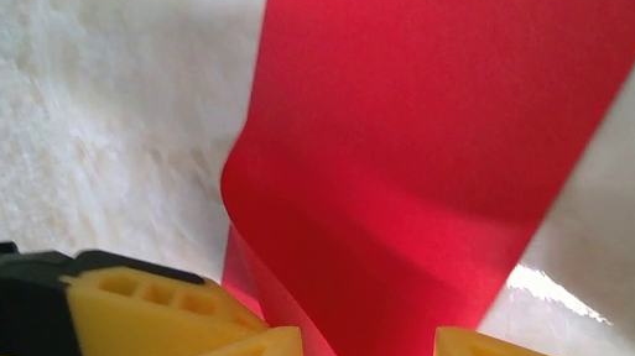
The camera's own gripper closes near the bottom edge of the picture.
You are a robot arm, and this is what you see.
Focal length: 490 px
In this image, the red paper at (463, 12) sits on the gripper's right.
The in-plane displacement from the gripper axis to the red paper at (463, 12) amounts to 1.9 centimetres to the right and 5.7 centimetres up.
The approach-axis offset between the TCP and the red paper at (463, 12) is 3.3 centimetres.
